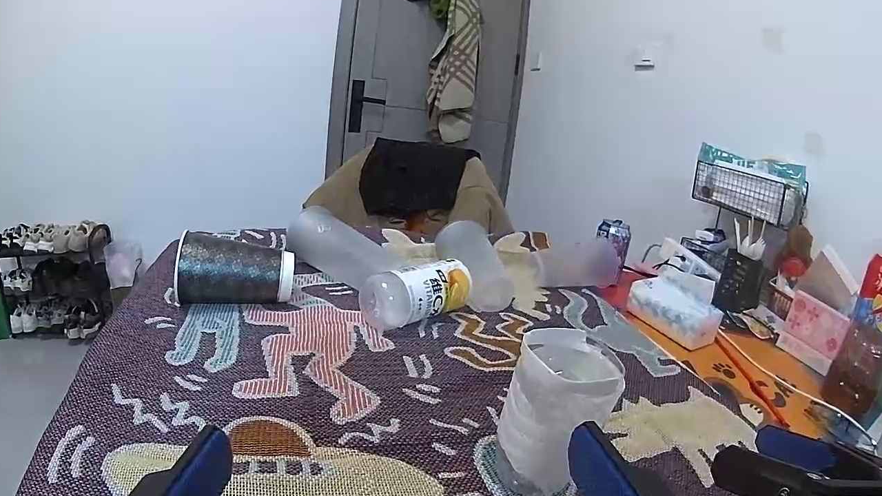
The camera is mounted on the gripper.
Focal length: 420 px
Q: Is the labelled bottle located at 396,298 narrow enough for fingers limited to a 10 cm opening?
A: yes
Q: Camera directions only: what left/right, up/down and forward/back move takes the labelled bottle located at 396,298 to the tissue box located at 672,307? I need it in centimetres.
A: right 39.9 cm / down 0.9 cm / forward 8.1 cm
